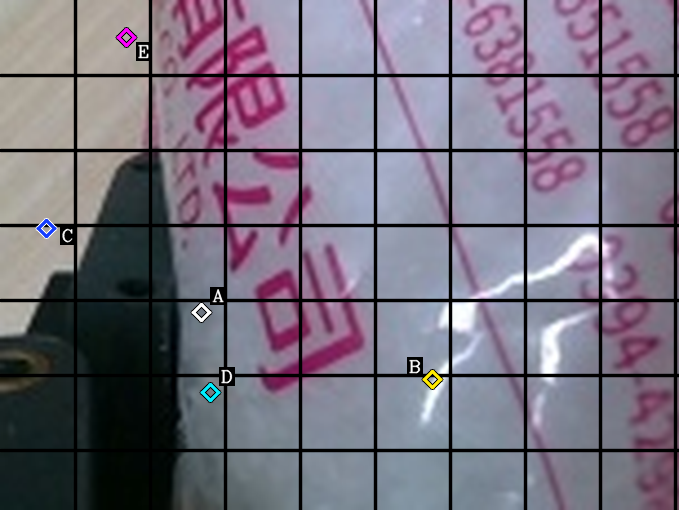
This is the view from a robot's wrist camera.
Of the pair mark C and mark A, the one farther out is mark C.
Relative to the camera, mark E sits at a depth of 6.8 inches.
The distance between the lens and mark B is 3.0 inches.
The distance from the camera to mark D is 3.3 inches.
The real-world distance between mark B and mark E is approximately 4.6 inches.
